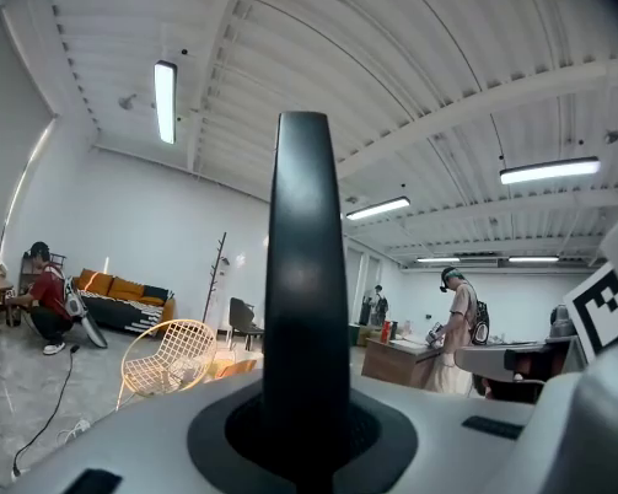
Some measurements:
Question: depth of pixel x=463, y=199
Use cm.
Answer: Pixel x=463, y=199 lies at roughly 248.1 centimeters from the camera.

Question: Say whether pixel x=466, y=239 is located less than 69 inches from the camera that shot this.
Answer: No.

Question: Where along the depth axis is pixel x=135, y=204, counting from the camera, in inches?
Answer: The camera is separated from pixel x=135, y=204 by 92.7 inches.

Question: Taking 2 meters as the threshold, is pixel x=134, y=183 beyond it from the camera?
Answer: Yes.

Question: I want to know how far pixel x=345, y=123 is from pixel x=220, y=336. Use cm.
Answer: Straight-line distance, pixel x=345, y=123 to pixel x=220, y=336: 359.7 centimeters.

